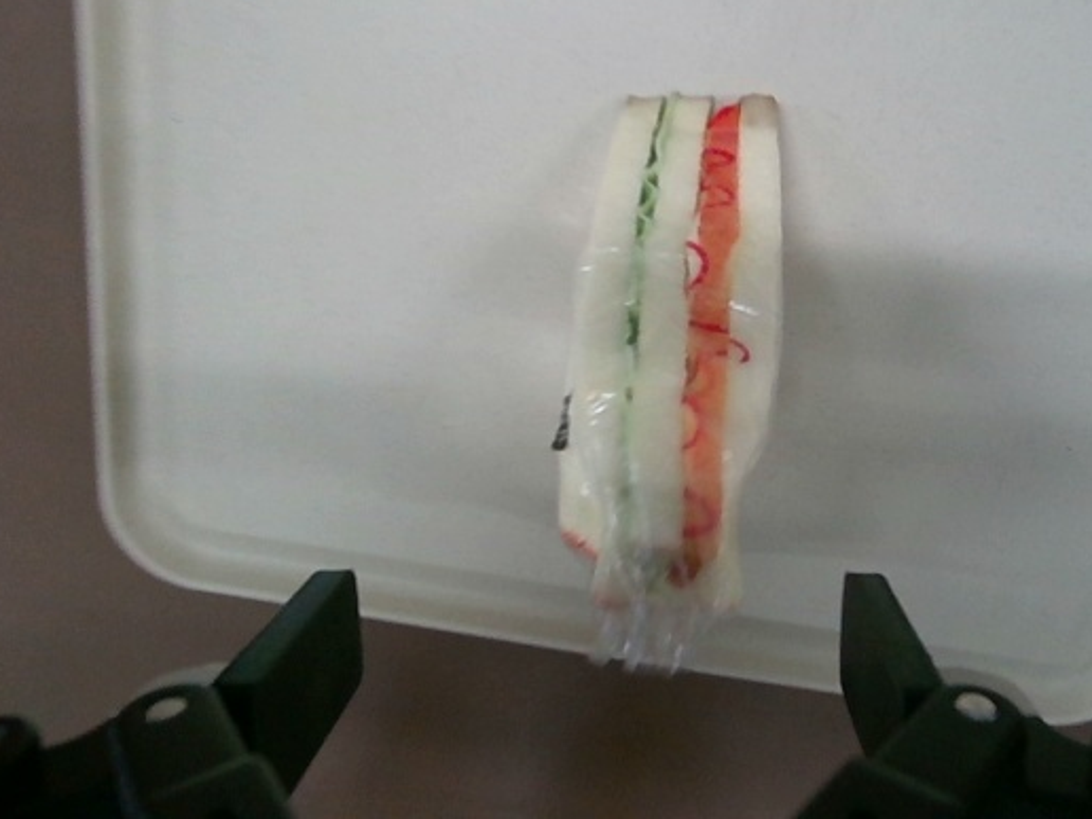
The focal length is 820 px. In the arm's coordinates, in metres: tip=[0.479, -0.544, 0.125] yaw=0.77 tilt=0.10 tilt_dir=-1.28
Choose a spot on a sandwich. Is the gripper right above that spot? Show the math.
Sandwich: pixel (676, 396)
Spot straight below the gripper: (623, 502)
Offset right in the image ~ 0.012 m
Offset up in the image ~ 0.024 m
Image right, in the arm's axes = (cos(yaw), sin(yaw)) = (cos(0.77), sin(0.77)) = (0.718, 0.696)
Image up, in the arm's axes = (-sin(yaw), cos(yaw)) = (-0.696, 0.718)
Move = offset right * image right + offset up * image up = 0.012 * (0.718, 0.696) + 0.024 * (-0.696, 0.718) = (-0.008, 0.026) m
Target = tip + move = (0.479, -0.544) + (-0.008, 0.026) = (0.471, -0.518) m
Distance to move = sqrt((-0.008)**2 + 0.026**2) = 0.027 m
Lined up (within 0.02 m)? 0.027 >= 0.02, so no
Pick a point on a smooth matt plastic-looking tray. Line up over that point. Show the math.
Smooth matt plastic-looking tray: pixel (303, 227)
Spot straight below the gripper: (623, 502)
Offset right in the image ~ -0.113 m
Offset up in the image ~ 0.055 m
Image right, in the arm's axes = (cos(yaw), sin(yaw)) = (cos(0.77), sin(0.77)) = (0.718, 0.696)
Image up, in the arm's axes = (-sin(yaw), cos(yaw)) = (-0.696, 0.718)
Move = offset right * image right + offset up * image up = -0.113 * (0.718, 0.696) + 0.055 * (-0.696, 0.718) = (-0.119, -0.039) m
Target = tip + move = (0.479, -0.544) + (-0.119, -0.039) = (0.360, -0.583) m
Distance to move = sqrt((-0.119)**2 + (-0.039)**2) = 0.125 m
Lined up already (within 0.02 m)? 0.125 >= 0.02, so no
